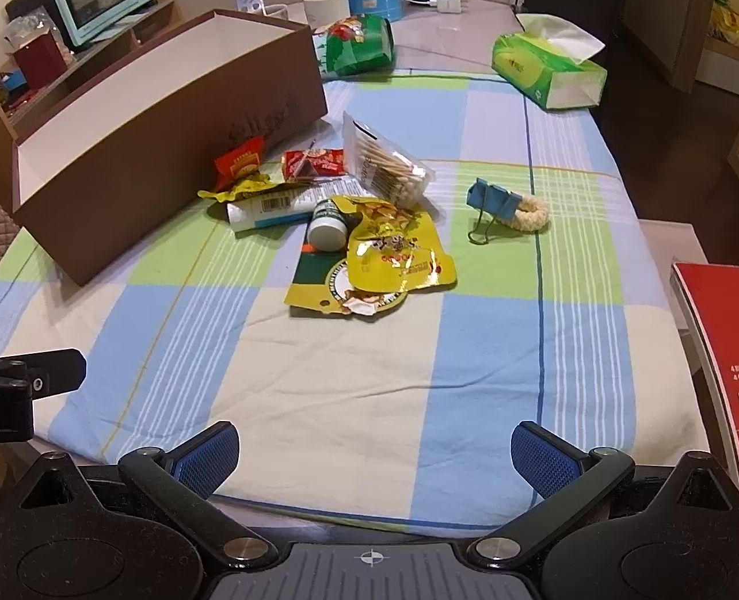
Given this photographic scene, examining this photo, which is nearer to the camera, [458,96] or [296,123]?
[296,123]

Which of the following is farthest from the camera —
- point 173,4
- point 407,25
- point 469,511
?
point 173,4

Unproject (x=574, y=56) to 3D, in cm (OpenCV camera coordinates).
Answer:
(25.2, -30.6, 42.8)

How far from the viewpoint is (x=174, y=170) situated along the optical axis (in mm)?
380

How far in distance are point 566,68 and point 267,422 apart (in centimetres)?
49.6

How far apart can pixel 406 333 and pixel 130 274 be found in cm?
27.2

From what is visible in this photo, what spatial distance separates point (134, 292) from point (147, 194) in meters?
0.099

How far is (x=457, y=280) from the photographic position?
32.7 cm

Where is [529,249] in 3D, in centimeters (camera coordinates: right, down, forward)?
(13.2, -4.3, 33.9)

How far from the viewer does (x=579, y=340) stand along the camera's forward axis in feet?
0.935

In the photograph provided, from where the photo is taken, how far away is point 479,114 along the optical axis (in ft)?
1.541

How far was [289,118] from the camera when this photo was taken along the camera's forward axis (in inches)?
17.24

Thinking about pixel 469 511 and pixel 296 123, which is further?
pixel 296 123

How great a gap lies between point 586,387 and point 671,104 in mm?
2569

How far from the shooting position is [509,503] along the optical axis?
0.225m

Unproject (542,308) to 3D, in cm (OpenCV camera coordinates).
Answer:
(13.0, 0.5, 30.5)

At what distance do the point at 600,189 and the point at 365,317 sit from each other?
273 millimetres

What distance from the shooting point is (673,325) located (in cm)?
28.6

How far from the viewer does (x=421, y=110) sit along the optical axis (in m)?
0.484

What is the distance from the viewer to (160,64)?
0.490 m

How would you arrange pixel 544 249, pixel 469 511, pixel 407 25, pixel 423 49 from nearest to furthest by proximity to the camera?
pixel 469 511 → pixel 544 249 → pixel 423 49 → pixel 407 25

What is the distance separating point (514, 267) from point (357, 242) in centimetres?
12.7

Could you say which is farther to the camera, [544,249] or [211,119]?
[211,119]
